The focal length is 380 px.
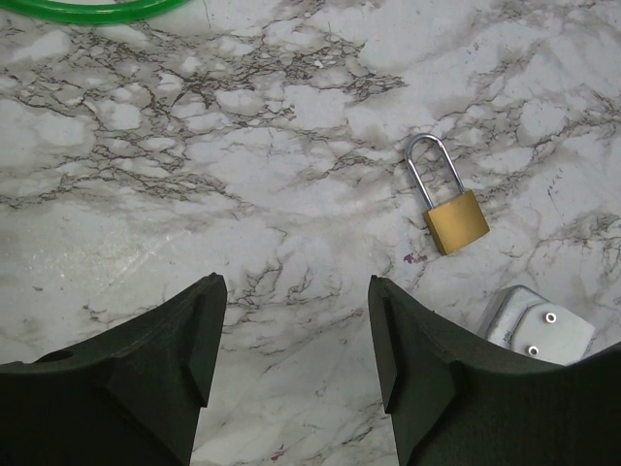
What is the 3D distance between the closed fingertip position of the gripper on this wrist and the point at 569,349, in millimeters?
149

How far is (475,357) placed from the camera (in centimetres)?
7.1

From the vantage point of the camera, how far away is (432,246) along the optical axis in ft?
1.19

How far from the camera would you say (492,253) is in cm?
38.5

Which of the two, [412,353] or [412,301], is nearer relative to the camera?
[412,353]

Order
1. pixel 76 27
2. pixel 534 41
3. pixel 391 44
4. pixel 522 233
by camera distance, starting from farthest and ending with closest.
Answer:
pixel 534 41 > pixel 522 233 > pixel 391 44 > pixel 76 27

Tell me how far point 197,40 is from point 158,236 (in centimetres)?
16.6

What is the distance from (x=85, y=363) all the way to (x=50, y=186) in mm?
263

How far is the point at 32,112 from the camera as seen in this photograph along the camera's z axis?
0.27m

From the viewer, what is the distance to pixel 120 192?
286 millimetres

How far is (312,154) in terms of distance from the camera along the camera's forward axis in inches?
13.22

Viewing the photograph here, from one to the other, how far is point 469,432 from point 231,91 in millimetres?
315

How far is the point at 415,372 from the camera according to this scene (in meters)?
0.09

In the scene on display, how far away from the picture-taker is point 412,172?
35.7 cm

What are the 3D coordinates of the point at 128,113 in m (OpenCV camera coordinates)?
(-0.144, -0.097, 0.293)

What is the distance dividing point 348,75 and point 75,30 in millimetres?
225

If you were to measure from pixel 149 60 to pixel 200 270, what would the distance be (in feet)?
0.56

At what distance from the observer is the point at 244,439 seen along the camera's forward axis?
296 mm

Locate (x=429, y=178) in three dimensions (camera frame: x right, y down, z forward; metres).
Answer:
(0.113, -0.058, 0.371)

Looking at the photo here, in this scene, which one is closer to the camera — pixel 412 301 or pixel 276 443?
pixel 412 301

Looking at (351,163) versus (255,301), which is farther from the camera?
(351,163)

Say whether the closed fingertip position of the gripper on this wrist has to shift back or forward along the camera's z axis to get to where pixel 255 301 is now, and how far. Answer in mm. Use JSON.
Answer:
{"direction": "forward", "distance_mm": 160}

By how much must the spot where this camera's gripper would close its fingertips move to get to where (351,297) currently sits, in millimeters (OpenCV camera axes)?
(40, 34, 185)

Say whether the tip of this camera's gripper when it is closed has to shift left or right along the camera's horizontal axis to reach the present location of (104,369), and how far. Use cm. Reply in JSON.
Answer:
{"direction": "left", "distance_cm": 2.9}

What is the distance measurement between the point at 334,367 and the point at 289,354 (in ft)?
0.14

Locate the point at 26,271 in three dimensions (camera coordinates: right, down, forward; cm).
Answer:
(-20.1, 2.3, 26.3)

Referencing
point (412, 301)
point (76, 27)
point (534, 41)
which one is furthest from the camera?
point (534, 41)
